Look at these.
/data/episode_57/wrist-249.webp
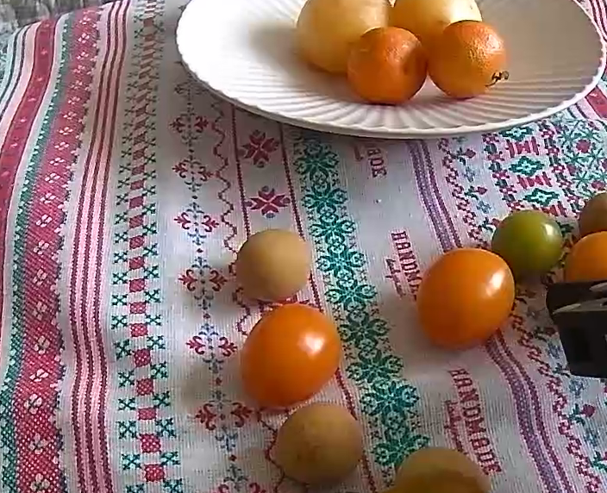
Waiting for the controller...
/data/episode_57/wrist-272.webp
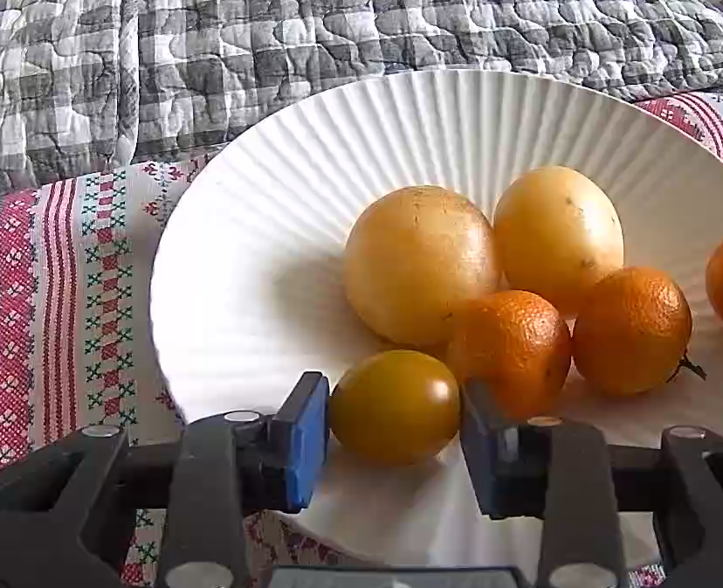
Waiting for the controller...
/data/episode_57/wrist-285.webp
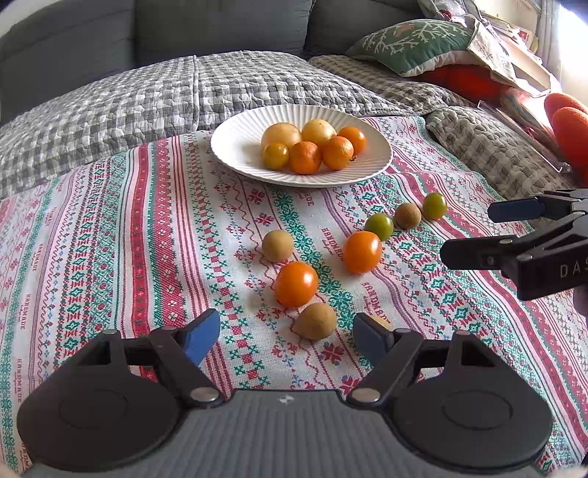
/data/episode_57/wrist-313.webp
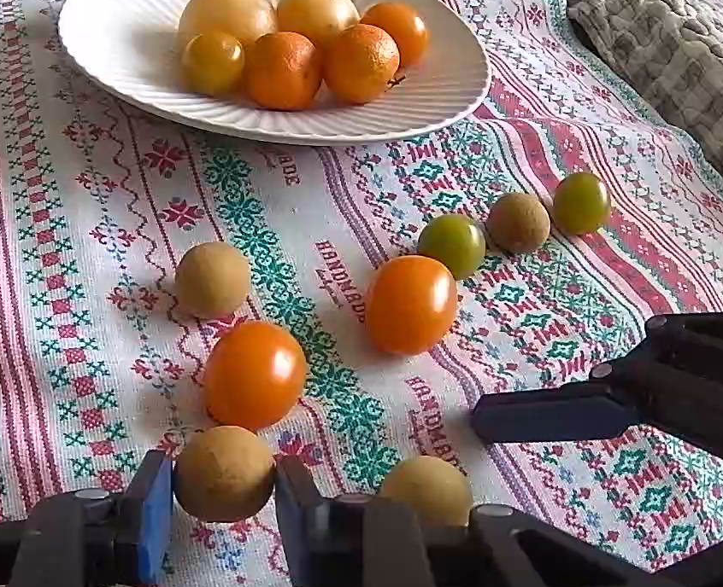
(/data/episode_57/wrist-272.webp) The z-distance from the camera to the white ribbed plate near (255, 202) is 22.8 cm.
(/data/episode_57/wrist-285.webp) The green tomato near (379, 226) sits 23.7 cm from the camera.
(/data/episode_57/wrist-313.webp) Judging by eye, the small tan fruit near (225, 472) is 13.8 cm from the camera.
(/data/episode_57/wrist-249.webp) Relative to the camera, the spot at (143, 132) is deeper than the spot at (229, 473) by 11.1 cm.
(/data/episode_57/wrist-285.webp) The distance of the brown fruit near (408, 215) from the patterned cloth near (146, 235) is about 25.2 cm.
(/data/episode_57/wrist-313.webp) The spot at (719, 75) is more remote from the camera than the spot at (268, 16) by 11.8 cm.
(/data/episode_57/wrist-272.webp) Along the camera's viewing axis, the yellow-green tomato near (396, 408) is 14.4 cm out.
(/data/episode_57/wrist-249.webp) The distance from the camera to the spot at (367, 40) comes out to 29.0 cm.
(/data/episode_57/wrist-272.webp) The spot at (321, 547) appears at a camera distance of 17.0 cm.
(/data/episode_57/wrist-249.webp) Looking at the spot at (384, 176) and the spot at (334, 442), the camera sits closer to the spot at (334, 442).
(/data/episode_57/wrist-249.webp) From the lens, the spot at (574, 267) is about 22.5 cm away.
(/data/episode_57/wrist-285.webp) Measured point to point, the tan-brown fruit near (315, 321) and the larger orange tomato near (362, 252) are 7.1 cm apart.
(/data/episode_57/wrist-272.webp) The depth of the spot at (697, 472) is 8.1 cm.
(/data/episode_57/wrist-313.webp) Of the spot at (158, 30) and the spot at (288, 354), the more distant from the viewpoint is the spot at (158, 30).
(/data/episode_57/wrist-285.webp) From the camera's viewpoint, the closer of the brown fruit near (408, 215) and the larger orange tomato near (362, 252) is the larger orange tomato.
